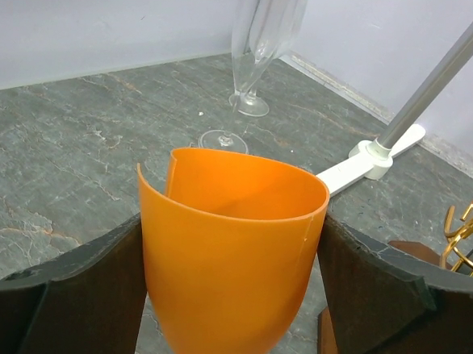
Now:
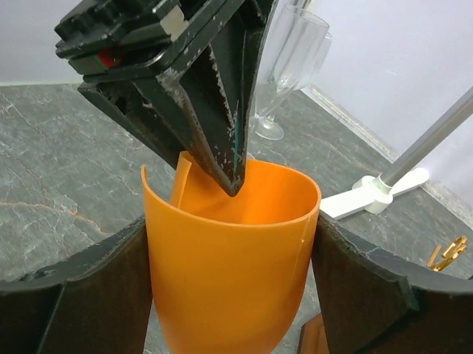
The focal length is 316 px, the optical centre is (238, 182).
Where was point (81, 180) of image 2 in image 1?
[53, 192]
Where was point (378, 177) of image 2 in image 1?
[375, 141]
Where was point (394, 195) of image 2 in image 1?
[393, 157]
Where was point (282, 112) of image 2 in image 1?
[263, 85]
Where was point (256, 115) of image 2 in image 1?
[236, 92]
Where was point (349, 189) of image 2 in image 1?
[346, 157]
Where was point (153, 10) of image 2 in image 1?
moved
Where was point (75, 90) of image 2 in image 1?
[32, 92]
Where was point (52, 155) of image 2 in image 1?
[15, 169]
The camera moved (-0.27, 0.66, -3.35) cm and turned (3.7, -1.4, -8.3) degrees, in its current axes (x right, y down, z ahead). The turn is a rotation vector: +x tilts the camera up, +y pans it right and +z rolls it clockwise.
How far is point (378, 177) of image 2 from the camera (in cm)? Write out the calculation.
Match in image 1: (375, 141)
Lens distortion: small
Corrected for the turn = (375, 141) rotated by (-3.7, 1.4, 8.3) degrees = (387, 182)
Disparity in x = 387 − 378 = 9 px, too small to triangulate
Estimated depth ≈ 47.7 cm
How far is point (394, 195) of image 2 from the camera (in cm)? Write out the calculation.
Match in image 1: (393, 157)
Lens distortion: small
Corrected for the turn = (393, 157) rotated by (-3.7, 1.4, 8.3) degrees = (403, 201)
Disparity in x = 403 − 394 = 9 px, too small to triangulate
Estimated depth ≈ 53.0 cm
